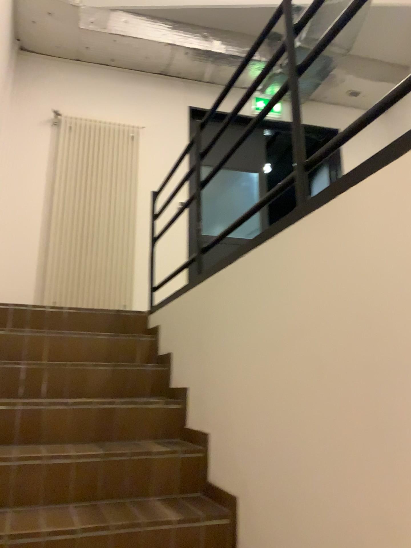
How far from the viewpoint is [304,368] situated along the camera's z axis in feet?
4.27

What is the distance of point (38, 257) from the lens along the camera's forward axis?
162 inches

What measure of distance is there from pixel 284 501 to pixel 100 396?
1.23 m

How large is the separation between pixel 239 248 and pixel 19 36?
12.9 ft

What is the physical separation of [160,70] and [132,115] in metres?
0.68

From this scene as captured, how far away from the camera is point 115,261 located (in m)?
4.24

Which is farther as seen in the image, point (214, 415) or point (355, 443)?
point (214, 415)

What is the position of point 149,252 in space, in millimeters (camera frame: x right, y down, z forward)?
(-385, -109, 3215)

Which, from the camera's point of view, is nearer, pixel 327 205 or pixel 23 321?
pixel 327 205

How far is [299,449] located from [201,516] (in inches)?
22.0

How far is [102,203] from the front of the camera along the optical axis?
4383 mm

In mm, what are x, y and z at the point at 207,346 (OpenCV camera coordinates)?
(13, 337, 1959)

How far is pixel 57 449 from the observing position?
1775mm

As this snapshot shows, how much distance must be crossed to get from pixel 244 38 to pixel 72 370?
3752mm

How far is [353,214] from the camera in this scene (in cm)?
118

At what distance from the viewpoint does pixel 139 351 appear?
264cm

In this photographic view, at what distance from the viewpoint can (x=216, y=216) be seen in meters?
4.64

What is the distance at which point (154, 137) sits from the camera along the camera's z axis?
4.76 m

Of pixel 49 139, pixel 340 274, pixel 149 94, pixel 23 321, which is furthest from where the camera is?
pixel 149 94

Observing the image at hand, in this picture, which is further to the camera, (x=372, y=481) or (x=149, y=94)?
(x=149, y=94)

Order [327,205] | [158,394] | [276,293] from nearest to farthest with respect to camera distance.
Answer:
[327,205] → [276,293] → [158,394]

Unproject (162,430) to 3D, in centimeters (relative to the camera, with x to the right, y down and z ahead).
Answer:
(-20, 77, 217)

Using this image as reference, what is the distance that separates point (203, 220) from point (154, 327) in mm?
1890
